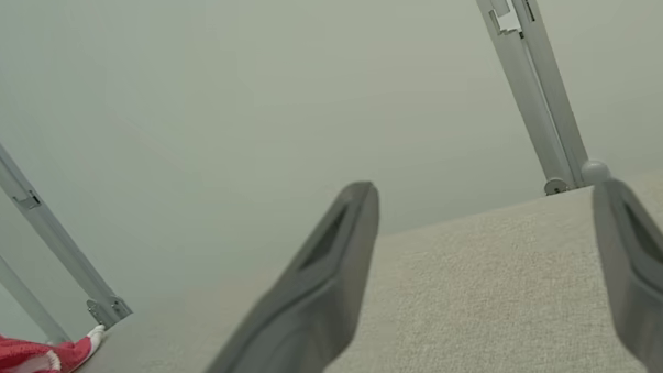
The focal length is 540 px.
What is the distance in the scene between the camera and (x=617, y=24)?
636 millimetres

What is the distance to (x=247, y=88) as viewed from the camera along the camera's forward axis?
0.908 m

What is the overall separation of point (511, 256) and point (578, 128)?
0.408m

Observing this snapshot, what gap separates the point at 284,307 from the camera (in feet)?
0.276

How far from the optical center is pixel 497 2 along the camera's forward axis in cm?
68.6

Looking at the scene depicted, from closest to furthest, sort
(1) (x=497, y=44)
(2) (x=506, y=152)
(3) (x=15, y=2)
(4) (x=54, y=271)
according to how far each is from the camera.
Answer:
(1) (x=497, y=44)
(2) (x=506, y=152)
(3) (x=15, y=2)
(4) (x=54, y=271)

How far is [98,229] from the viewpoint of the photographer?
3.974 ft

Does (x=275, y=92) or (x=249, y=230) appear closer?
(x=275, y=92)

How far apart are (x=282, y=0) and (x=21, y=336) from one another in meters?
0.808

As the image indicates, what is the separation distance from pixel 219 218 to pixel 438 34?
0.549 metres

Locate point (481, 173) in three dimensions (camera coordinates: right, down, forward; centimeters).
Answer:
(22.9, -1.8, 81.4)

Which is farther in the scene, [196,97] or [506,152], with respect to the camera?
[196,97]

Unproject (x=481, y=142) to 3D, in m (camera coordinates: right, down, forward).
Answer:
(0.222, -0.065, 0.788)

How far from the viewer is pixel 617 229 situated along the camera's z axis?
0.087 meters

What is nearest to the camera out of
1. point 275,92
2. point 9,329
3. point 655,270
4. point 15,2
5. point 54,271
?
point 655,270

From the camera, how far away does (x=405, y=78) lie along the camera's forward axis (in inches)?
31.11

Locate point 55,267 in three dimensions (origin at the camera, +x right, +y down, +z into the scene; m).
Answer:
(-0.546, 0.163, 1.268)

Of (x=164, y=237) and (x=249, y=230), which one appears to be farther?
(x=164, y=237)

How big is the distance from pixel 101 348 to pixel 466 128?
1.735ft

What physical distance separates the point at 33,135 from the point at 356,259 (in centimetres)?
119.1

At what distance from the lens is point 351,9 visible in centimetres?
77.2

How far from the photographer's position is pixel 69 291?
50.29 inches

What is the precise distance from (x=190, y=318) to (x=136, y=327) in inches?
4.01
